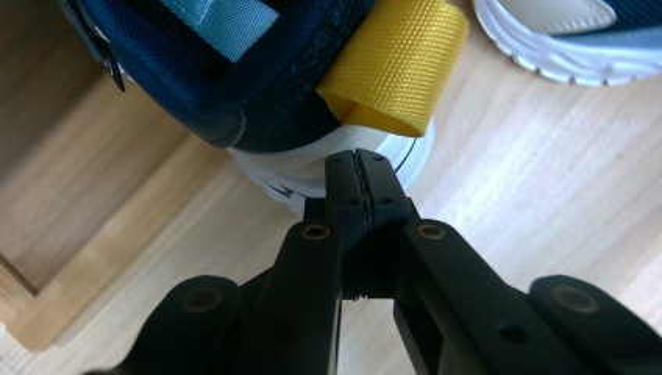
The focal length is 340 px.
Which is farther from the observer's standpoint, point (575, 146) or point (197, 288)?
point (575, 146)

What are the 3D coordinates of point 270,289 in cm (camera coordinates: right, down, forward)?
(-1.1, 1.8, 6.1)

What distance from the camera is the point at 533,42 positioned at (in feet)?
0.522

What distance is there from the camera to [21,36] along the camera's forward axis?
17.5cm

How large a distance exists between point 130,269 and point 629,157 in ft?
0.882

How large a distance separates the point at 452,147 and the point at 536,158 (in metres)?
0.044

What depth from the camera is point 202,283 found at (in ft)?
0.210

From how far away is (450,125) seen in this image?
6.96 inches

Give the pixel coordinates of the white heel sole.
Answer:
[313,175]

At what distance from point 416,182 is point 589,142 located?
93 mm

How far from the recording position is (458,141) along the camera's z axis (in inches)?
6.96

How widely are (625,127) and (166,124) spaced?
9.40 inches

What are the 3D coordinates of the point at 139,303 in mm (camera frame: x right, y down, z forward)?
(-101, 61, 178)

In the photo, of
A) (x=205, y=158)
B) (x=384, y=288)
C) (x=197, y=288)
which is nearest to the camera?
(x=197, y=288)

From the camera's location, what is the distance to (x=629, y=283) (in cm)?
17.5

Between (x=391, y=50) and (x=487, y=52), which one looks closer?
(x=391, y=50)

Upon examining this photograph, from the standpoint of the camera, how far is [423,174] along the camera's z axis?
177mm

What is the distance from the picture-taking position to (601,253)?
17.5cm
